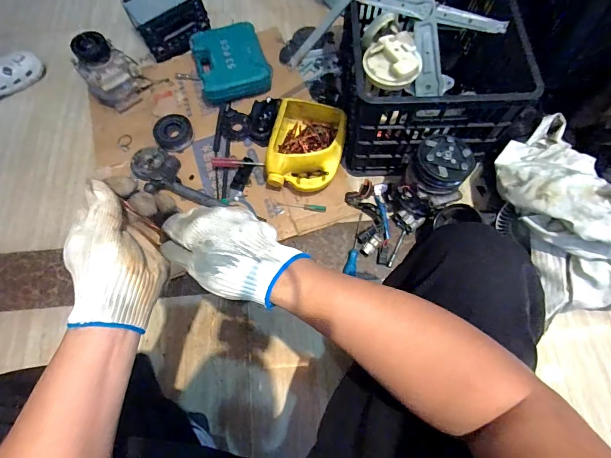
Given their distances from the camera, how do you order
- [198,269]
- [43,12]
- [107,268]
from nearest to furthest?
[107,268] → [198,269] → [43,12]

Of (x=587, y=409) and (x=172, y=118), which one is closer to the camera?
(x=587, y=409)

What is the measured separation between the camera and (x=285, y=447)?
2.247 ft

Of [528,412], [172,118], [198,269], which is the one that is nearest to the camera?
[528,412]

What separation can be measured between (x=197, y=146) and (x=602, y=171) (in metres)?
1.054

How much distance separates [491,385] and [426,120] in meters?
0.578

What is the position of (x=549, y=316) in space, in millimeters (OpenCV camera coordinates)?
(500, 179, 708)

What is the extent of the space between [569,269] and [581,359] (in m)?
0.223

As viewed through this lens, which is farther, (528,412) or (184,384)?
(184,384)

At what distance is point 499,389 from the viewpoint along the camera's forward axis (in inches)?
10.03

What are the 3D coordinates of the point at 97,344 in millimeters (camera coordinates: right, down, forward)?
(-175, 97, 280)

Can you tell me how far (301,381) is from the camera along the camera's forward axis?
731 mm

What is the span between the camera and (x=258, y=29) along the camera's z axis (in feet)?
3.736

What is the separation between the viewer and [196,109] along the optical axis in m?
1.016

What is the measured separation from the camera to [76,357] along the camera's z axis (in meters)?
0.272

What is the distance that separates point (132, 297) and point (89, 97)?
39.67 inches

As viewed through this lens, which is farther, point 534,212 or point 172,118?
point 172,118

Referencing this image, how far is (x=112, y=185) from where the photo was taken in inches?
12.17

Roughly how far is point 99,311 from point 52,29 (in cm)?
137.6

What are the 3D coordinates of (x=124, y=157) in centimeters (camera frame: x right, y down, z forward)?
(-50.6, -19.9, 93.5)

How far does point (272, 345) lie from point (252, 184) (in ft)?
1.337

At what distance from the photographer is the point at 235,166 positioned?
0.893 meters

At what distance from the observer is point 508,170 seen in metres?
0.763
